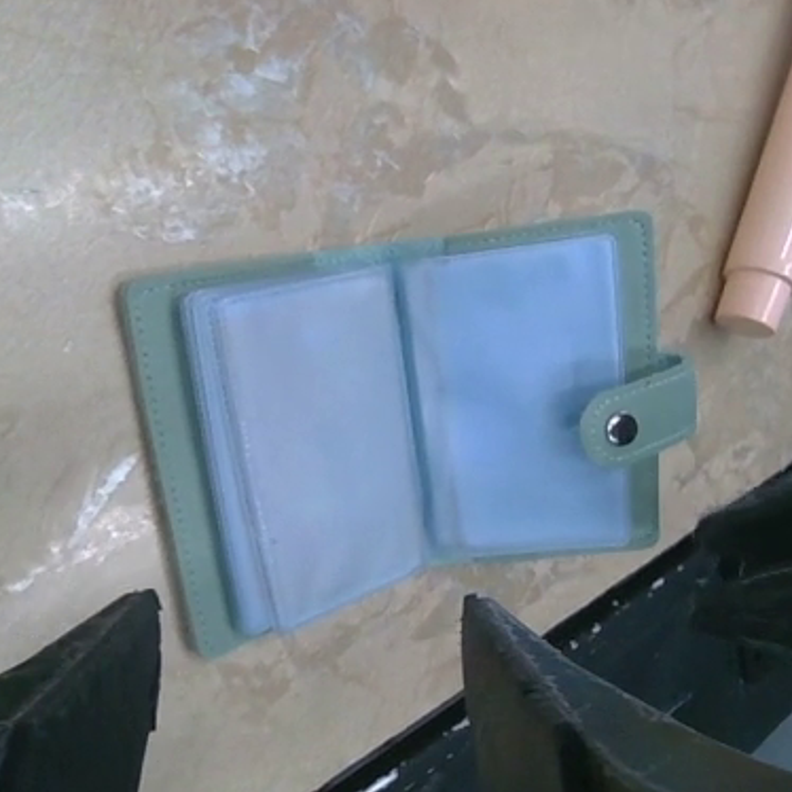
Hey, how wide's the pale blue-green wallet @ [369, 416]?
3.9 in
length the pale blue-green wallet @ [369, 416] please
6.0 in
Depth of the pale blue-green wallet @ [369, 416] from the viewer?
9.3 in
